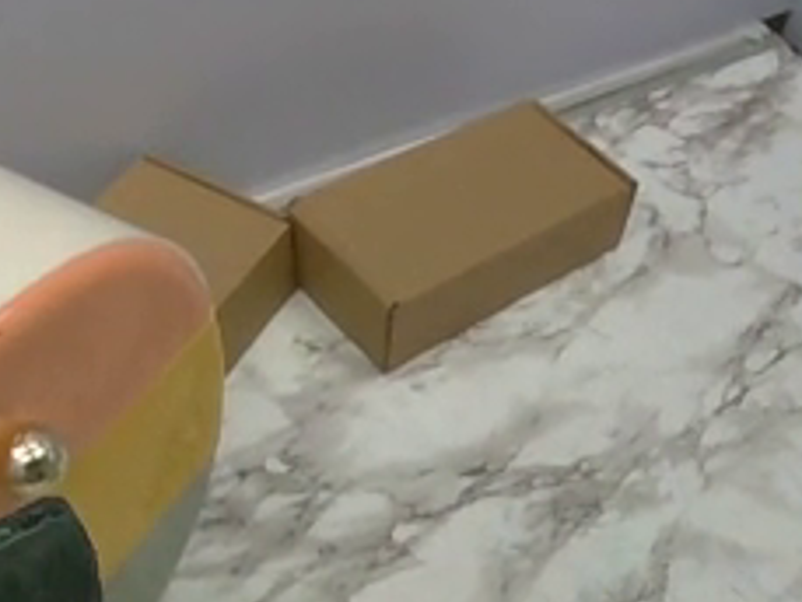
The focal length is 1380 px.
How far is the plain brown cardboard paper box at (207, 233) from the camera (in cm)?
74.5
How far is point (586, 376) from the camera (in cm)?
76.1
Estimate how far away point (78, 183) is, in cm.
72.6
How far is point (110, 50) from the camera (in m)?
0.679
